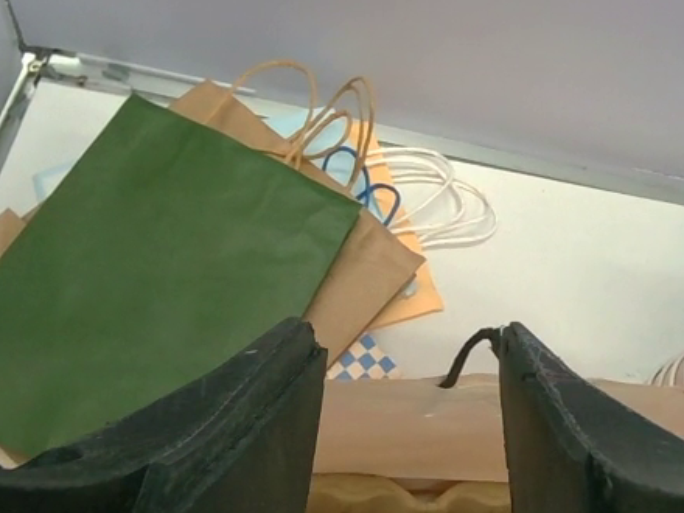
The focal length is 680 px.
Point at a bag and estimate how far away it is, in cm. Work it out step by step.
Position in the image: (177, 247)
Endpoints: (16, 451), (258, 153)
Span in the image = √((258 − 16)² + (451 − 153)²) = 384 px
Physical span ≈ 26.6 cm
Distance = focal length × physical span / span in the image = 680 × 26.6 / 384 = 47.1 cm
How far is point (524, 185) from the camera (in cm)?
69.6
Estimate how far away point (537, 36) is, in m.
0.57
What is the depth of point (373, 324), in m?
0.58
